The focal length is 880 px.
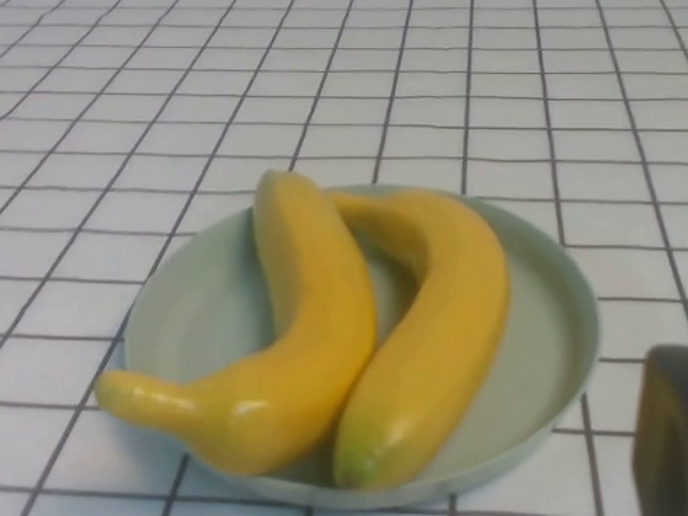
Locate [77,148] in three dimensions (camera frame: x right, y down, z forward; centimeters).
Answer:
(-16.7, -6.9, 56.3)

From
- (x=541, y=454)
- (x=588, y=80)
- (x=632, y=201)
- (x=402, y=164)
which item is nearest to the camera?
(x=541, y=454)

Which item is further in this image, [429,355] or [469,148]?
[469,148]

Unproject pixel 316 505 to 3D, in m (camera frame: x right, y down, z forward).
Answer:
(-0.010, 0.087, 0.311)

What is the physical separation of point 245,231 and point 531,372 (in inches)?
6.34

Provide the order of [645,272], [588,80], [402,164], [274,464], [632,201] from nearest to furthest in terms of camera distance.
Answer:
[274,464] < [645,272] < [632,201] < [402,164] < [588,80]

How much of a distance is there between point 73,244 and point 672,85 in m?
0.40

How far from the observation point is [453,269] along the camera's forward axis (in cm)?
35.7

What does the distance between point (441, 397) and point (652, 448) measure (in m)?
0.20

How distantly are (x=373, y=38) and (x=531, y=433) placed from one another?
43.1 centimetres

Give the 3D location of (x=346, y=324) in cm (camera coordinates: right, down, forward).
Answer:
(0.1, 2.5, 33.5)

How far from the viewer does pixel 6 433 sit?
36.2cm

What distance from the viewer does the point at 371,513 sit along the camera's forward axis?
31.7 centimetres

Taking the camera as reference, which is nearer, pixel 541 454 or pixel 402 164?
pixel 541 454

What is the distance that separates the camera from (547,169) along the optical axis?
0.51m

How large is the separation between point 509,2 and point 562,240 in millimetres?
356

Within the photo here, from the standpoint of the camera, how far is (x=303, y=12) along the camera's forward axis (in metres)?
0.75

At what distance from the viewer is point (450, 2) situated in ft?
2.46

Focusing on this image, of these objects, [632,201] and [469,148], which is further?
[469,148]

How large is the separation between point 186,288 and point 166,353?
0.133 feet

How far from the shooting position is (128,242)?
0.47 metres

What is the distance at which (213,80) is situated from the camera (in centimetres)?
64.2

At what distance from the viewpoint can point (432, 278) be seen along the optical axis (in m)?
0.35
